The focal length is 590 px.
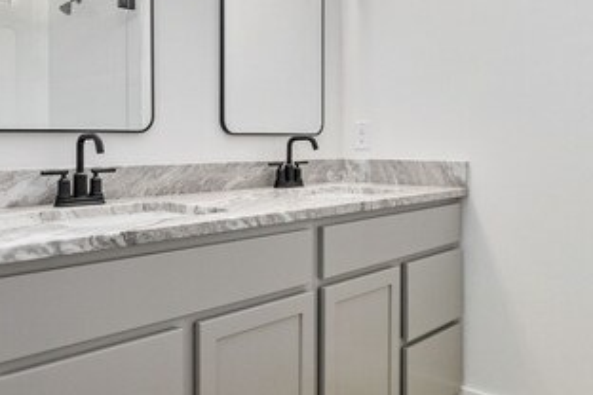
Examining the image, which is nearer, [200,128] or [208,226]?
[208,226]

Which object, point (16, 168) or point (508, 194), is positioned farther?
point (508, 194)

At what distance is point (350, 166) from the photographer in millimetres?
2513

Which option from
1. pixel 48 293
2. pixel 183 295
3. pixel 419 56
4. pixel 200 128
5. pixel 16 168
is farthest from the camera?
pixel 419 56

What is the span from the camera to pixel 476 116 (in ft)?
7.27

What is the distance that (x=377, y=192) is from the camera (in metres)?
2.15

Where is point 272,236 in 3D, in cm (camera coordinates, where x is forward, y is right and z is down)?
(142, -6, 9)

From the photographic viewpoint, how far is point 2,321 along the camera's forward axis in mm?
909

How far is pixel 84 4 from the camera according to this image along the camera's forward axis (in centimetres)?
156

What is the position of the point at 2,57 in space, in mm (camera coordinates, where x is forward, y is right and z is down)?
(1371, -743, -354)

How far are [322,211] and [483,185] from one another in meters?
0.89

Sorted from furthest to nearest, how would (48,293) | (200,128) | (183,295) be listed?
1. (200,128)
2. (183,295)
3. (48,293)

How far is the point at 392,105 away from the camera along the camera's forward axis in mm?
2406

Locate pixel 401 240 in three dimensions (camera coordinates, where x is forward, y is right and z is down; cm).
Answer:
(191, 31, 13)

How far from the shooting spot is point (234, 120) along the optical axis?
2.07 m

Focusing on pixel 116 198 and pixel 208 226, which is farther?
pixel 116 198

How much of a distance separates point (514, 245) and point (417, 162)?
44cm

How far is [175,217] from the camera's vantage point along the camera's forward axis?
1.37m

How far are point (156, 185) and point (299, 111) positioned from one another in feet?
2.57

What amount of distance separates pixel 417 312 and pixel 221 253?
0.93 m

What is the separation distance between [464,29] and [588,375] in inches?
47.7

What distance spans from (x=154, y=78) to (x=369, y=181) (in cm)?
105

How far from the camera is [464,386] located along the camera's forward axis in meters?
2.32
